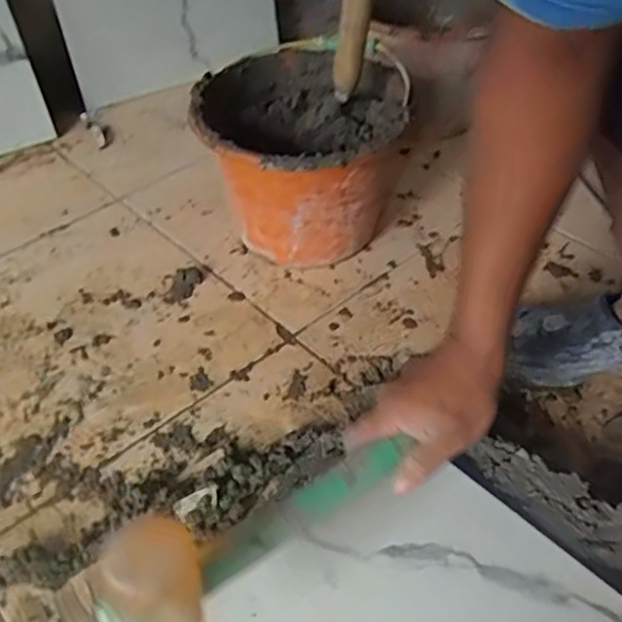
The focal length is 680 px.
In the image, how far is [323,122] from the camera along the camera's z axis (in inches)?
34.95

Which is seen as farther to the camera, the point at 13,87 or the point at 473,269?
the point at 13,87

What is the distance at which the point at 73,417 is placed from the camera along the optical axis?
73.8 centimetres

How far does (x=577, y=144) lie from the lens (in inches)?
17.80

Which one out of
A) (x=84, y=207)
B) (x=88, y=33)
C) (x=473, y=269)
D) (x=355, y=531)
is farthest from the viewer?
(x=88, y=33)

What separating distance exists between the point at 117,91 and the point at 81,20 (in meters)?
0.135

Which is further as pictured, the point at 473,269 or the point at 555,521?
the point at 555,521

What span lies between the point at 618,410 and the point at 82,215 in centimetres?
76.6

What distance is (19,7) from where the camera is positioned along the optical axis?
42.57 inches

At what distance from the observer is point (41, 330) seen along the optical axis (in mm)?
839

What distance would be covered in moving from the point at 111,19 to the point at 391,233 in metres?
0.629

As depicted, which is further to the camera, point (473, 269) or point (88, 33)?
point (88, 33)

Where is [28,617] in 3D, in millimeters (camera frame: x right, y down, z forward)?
(-242, 263, 585)

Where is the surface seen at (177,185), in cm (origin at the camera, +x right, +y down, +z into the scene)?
(-20.7, -19.5, 105.8)

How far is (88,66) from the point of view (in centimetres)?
118.8

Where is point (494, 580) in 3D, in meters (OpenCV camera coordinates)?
(0.144, 0.212, 0.531)

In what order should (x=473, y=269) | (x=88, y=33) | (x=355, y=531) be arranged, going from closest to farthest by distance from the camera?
(x=473, y=269) → (x=355, y=531) → (x=88, y=33)

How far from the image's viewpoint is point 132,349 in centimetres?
80.8

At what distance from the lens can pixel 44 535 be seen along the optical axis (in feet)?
2.089

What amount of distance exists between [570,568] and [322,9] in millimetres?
1253

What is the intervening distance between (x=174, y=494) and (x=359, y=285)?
36.9 centimetres

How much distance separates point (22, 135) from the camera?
1151 mm

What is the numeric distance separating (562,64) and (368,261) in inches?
19.56
